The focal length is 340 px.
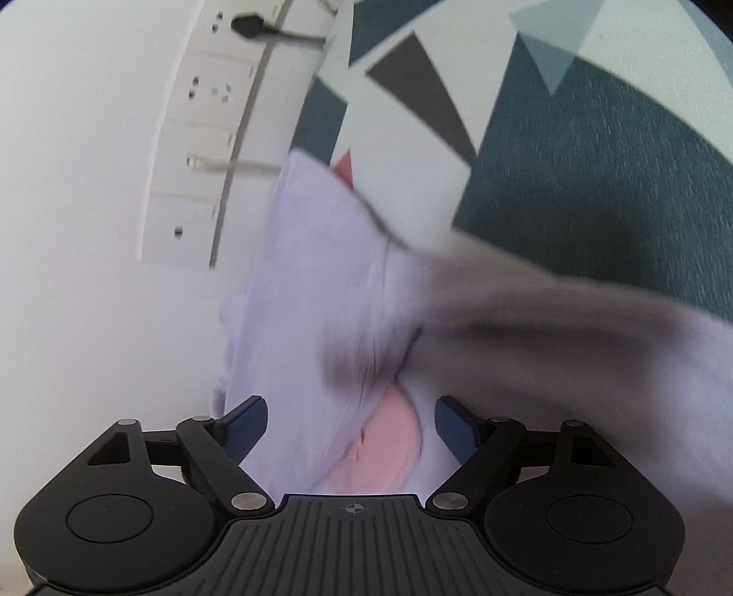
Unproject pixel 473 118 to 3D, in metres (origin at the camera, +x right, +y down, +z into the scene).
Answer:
(0.065, -0.105, 0.152)

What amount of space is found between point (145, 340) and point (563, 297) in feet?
1.288

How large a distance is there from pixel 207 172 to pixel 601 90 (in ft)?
1.079

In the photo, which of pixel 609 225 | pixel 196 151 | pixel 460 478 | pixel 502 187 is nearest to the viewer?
pixel 460 478

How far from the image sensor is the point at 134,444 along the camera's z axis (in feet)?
0.226

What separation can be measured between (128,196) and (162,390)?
23.9 cm

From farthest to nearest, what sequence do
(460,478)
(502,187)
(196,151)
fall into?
(196,151), (502,187), (460,478)

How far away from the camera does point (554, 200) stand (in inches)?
4.68

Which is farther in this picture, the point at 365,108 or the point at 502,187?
the point at 365,108

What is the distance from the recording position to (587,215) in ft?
0.351

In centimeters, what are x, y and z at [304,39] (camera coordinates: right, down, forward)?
(-4.8, -29.4, 27.4)

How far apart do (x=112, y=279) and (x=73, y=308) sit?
0.060 meters

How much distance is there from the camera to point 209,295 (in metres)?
0.361

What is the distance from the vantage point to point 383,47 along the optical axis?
212 millimetres

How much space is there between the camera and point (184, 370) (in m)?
0.385

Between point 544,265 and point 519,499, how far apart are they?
102 millimetres

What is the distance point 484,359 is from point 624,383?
64 mm

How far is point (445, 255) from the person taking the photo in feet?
0.563

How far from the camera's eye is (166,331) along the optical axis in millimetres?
351

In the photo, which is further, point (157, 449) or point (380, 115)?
point (380, 115)

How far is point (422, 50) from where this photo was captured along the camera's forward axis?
0.178 meters

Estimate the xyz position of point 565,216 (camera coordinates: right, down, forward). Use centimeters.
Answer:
(8.7, -4.1, 11.5)

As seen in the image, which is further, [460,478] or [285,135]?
[285,135]
